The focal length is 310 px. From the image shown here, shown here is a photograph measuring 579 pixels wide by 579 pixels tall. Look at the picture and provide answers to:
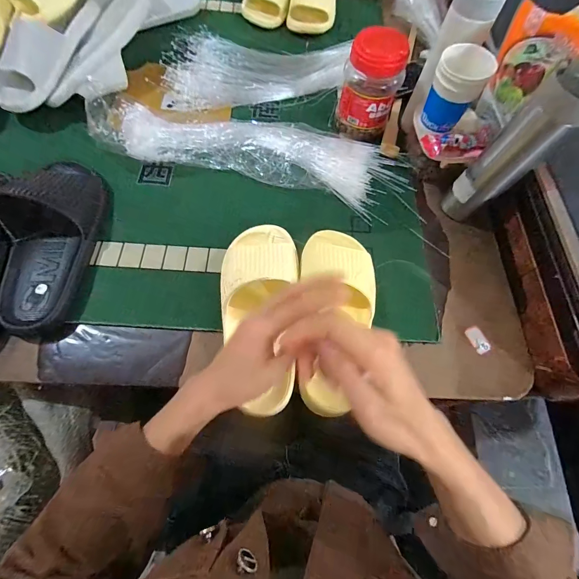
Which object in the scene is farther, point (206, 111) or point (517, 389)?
point (206, 111)

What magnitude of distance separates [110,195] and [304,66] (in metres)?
0.465

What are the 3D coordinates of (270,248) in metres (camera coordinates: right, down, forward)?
(-0.028, -0.060, 0.437)

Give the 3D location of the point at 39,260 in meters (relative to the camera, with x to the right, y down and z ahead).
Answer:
(-0.328, -0.039, 0.399)

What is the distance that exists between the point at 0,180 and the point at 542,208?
76.1 centimetres

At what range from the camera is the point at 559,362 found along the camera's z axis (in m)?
0.381

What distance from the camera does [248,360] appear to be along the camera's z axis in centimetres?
25.9

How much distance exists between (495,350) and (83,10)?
87.5cm

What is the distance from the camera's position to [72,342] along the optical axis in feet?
1.264

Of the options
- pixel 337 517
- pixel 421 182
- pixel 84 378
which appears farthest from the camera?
pixel 421 182

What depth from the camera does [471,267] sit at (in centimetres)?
46.6

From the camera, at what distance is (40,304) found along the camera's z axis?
0.391 m

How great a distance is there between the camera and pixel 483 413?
1065 mm

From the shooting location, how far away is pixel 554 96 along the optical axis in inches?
13.16

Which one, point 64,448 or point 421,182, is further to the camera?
point 421,182

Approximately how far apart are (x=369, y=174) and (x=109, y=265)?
416 millimetres

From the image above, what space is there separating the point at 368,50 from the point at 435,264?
33.7cm

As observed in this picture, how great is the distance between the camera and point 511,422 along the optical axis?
103.8cm

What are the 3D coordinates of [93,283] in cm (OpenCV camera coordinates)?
(-26.7, -0.9, 41.5)

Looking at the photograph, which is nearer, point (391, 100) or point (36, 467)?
point (36, 467)

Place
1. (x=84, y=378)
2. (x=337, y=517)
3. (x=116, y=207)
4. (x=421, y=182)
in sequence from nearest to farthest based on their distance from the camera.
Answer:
(x=337, y=517), (x=84, y=378), (x=116, y=207), (x=421, y=182)

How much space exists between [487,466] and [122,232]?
125.9cm

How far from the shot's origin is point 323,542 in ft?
0.922
